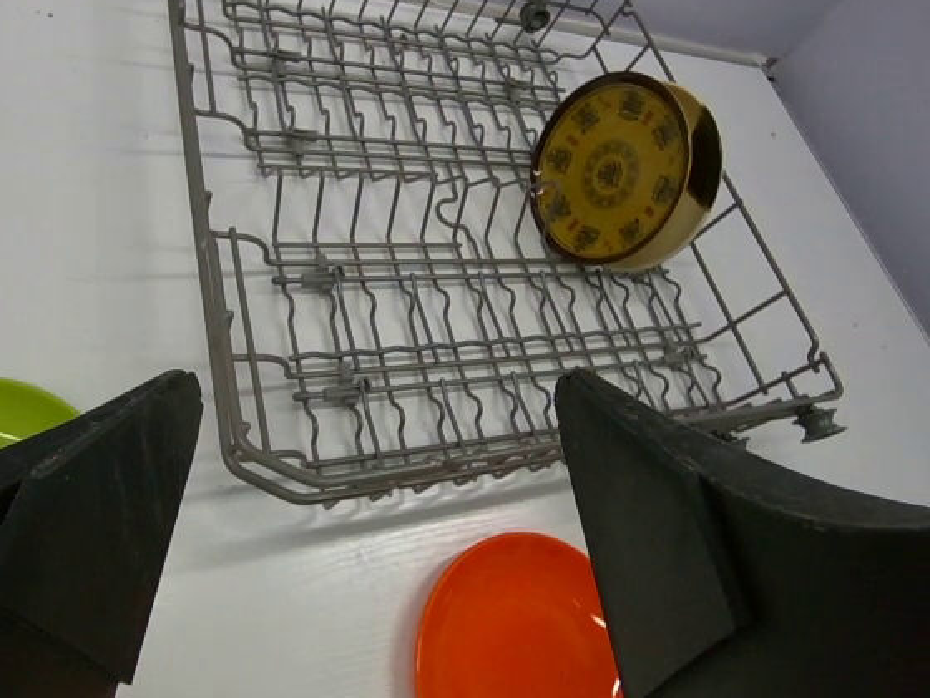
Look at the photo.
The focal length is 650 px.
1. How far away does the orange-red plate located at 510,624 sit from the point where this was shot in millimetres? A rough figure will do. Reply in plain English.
The orange-red plate sits 381 millimetres from the camera.
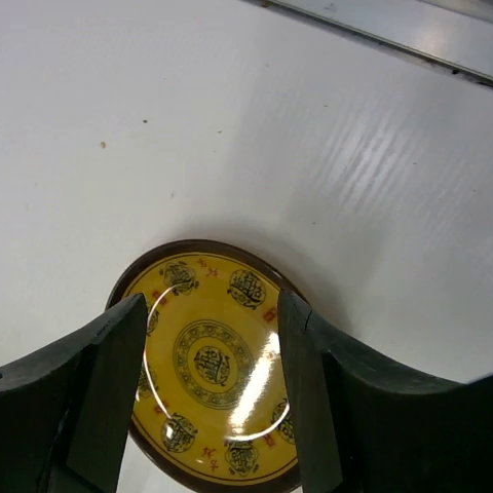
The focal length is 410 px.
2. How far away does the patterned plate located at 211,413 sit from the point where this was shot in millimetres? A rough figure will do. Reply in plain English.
The patterned plate sits 235 millimetres from the camera.
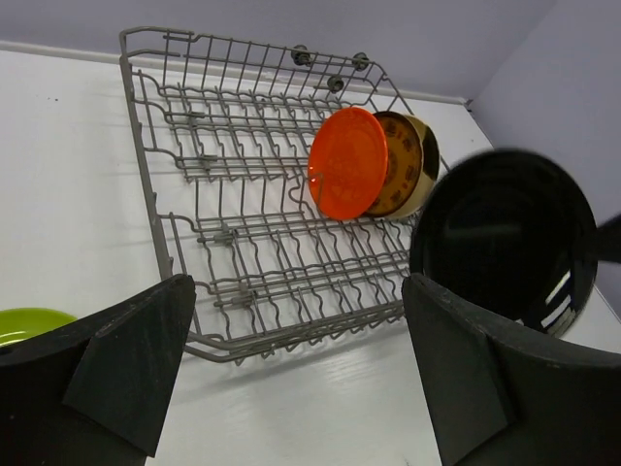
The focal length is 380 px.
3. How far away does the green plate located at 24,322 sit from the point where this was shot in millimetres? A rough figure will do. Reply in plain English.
The green plate sits 328 millimetres from the camera.
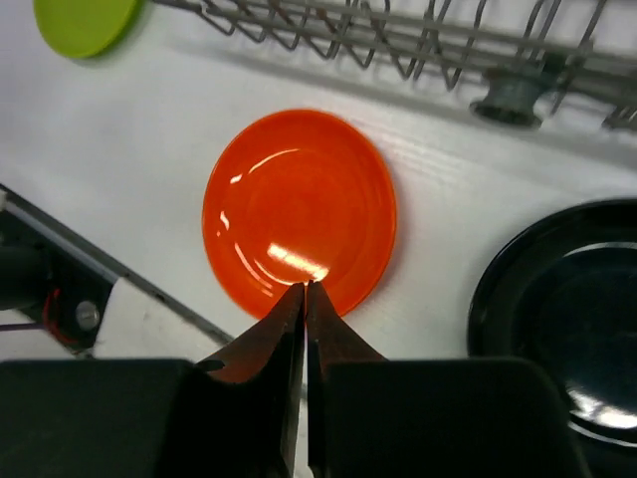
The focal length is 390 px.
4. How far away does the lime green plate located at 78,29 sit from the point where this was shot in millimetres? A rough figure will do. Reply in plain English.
The lime green plate located at 78,29 sits 378 millimetres from the camera.
